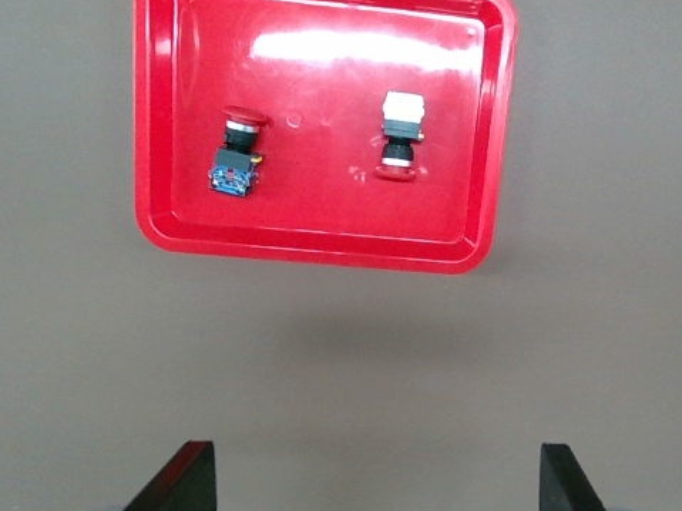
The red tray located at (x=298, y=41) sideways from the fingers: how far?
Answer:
Close to 0.097 metres left.
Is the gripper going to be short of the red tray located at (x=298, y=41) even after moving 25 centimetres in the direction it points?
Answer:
Yep
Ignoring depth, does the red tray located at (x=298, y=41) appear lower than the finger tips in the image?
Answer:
Nope.
